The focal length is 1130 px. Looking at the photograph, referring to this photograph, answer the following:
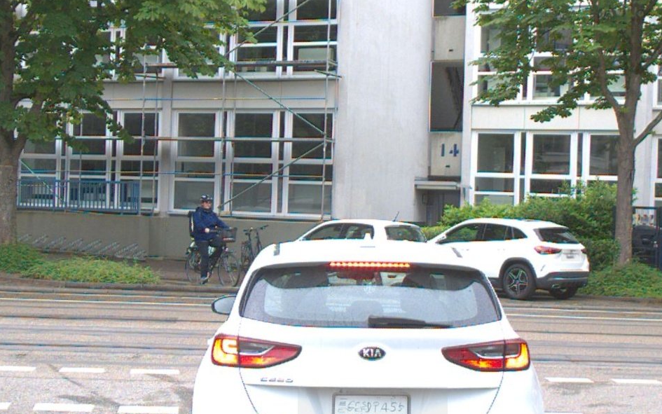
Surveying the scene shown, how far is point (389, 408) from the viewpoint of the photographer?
5.30 meters

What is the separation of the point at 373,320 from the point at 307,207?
26430mm

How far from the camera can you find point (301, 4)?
36.1 metres

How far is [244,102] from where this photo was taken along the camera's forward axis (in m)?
32.2

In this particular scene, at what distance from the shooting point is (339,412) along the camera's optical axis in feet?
17.2

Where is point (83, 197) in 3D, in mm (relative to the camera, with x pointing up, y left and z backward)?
(257, 7134, -32304)

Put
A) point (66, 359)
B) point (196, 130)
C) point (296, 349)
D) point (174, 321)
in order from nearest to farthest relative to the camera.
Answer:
point (296, 349), point (66, 359), point (174, 321), point (196, 130)

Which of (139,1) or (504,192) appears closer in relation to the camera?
(139,1)

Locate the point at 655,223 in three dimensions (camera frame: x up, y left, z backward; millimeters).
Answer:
(-521, -10415, -36644)

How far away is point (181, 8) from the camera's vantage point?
2181cm

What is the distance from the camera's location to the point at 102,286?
21.3 metres

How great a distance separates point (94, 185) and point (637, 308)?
16593mm

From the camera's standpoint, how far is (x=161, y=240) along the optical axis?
31892 millimetres

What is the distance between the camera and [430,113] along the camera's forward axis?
42.1 m

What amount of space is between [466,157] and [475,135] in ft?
2.43

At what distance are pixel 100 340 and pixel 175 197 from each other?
2017cm

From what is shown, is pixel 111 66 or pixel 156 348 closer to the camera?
pixel 156 348

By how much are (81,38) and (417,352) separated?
77.6ft

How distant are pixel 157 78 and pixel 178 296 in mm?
13991

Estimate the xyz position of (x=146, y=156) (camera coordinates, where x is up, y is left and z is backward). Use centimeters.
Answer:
(143, 549, -3350)

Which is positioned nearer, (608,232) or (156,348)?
(156,348)

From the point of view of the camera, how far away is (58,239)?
3237 centimetres

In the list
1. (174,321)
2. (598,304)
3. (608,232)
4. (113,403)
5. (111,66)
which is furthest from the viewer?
(608,232)
